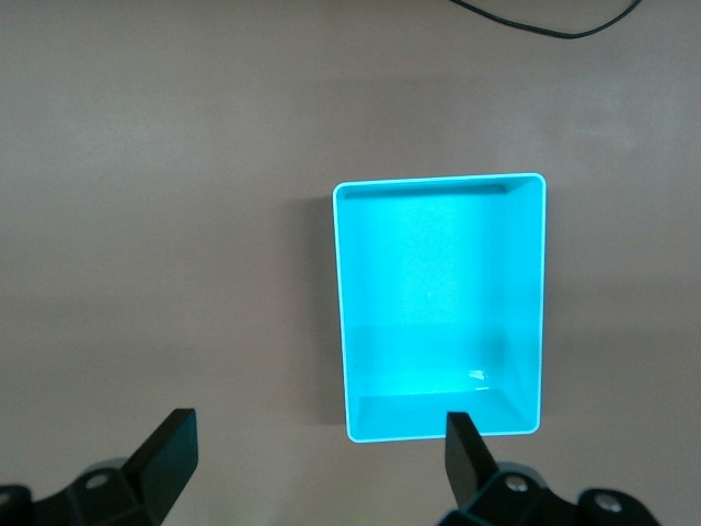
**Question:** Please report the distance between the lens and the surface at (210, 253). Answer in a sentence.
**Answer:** It's about 0.59 meters away.

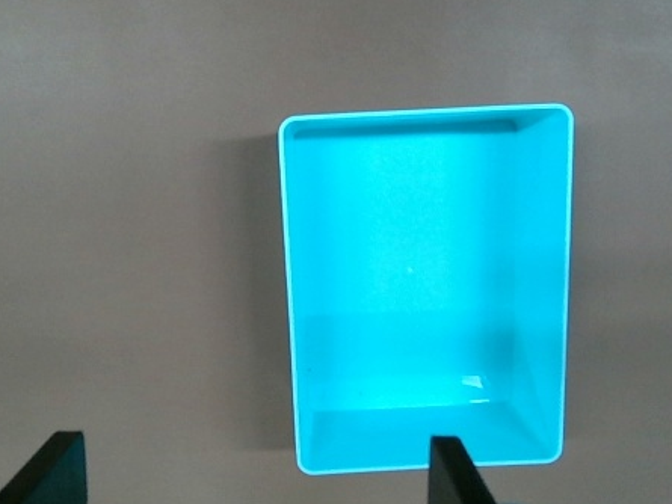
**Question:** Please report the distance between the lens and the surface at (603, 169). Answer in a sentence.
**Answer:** It's about 0.59 meters away.

